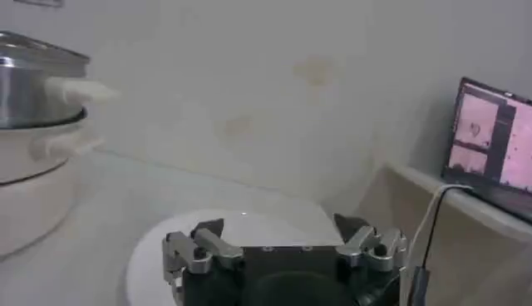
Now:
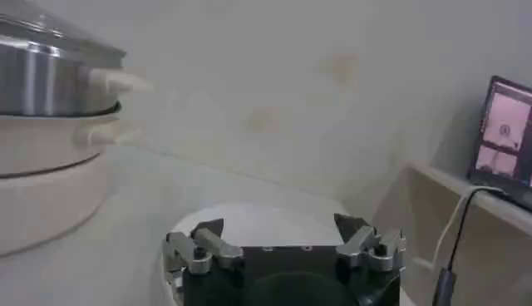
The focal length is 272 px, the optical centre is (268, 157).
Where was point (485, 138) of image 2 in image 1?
[457, 137]
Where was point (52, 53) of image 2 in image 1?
[6, 64]
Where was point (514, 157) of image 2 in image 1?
[485, 155]
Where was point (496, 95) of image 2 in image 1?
[466, 95]
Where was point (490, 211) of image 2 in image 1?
[460, 209]
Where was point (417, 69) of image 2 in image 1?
[391, 71]
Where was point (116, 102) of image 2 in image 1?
[81, 110]
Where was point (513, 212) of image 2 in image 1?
[480, 209]
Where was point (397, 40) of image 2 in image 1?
[371, 43]
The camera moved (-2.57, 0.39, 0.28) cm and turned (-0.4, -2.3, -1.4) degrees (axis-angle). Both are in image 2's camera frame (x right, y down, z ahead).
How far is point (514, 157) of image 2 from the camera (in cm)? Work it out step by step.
In image 1: (485, 155)
Lens distortion: too large to triangulate
Estimated depth ≈ 65.2 cm
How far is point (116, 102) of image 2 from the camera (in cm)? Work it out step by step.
In image 1: (81, 110)
Lens distortion: small
Corrected for the turn = (81, 110) rotated by (0.4, 2.3, 1.4) degrees = (98, 105)
Shift in x = 98 - 116 = -18 px
Pixels from centre = 98 - 268 = -170 px
Depth = (focal length · move right - pixels from centre · move ahead) / shift = (272 · (-2.57) - (-170) · 0.28) / (-18) = (-699.04 - (-47.6)) / (-18) = -651.44 / (-18) = 36.2 cm
